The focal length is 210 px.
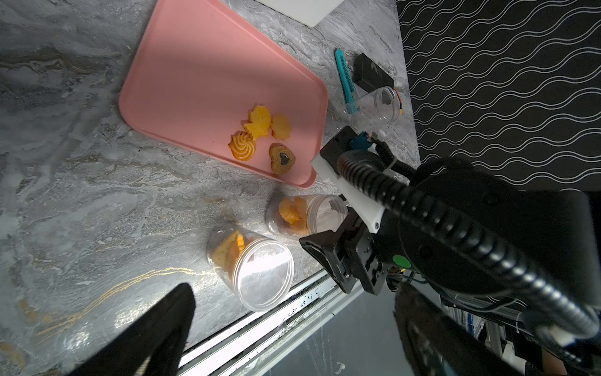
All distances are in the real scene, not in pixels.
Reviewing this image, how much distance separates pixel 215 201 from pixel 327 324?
30.3 centimetres

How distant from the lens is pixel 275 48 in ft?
1.22

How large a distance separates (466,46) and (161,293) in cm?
90.1

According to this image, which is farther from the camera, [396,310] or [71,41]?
[71,41]

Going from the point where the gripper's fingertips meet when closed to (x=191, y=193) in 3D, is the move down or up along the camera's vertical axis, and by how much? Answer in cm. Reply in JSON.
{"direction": "up", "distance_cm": 3.1}

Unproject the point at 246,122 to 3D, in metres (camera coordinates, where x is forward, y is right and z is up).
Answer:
(0.333, -0.078, 0.082)

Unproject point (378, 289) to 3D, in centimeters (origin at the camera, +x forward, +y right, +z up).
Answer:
(20.2, 8.0, -10.1)

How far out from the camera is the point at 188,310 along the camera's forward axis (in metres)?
0.09

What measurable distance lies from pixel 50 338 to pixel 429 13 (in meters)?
1.04

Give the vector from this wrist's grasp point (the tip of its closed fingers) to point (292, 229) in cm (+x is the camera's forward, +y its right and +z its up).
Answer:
(21.1, -0.5, -2.0)

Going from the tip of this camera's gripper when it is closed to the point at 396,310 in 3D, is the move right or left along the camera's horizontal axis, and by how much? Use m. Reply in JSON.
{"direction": "right", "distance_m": 0.046}

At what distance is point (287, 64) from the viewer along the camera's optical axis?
39.3 centimetres

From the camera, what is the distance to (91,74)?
0.757ft

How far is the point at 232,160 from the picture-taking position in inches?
12.41

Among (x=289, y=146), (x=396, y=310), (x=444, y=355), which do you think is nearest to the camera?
(x=444, y=355)

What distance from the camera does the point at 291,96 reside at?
393 mm

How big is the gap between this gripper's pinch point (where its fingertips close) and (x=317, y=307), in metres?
0.34

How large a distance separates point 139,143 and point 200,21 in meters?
0.19

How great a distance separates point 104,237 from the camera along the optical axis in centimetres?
22.6

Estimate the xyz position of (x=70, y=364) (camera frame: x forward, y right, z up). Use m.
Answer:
(0.205, -0.219, -0.171)

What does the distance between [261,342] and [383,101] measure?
42.8 centimetres

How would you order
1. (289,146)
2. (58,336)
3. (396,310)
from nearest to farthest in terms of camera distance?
(396,310) → (58,336) → (289,146)

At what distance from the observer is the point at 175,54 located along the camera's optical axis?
0.917ft

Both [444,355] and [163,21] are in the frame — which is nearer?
[444,355]

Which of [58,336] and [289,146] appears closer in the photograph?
[58,336]

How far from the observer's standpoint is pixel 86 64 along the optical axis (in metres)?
0.23

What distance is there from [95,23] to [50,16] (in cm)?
3.5
